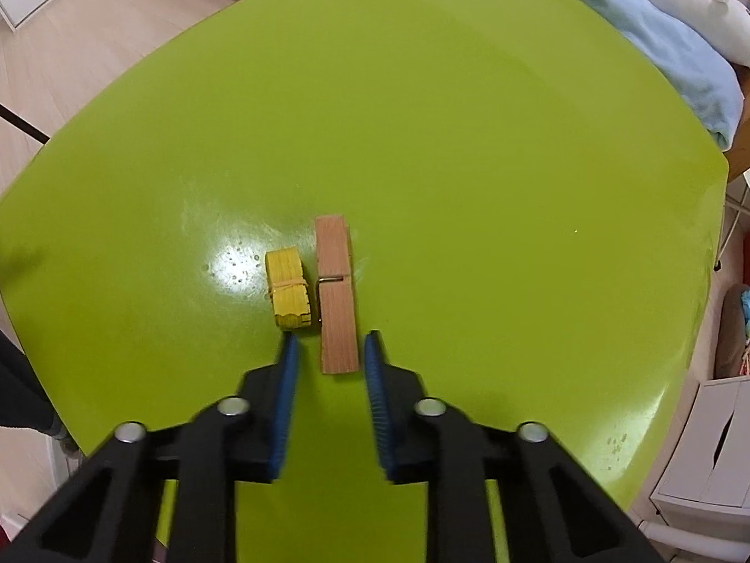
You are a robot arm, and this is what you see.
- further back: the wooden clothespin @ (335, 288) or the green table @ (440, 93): green table
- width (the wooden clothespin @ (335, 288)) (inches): 0.5
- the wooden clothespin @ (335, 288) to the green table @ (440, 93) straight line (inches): 5.1
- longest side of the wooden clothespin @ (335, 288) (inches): 2.3
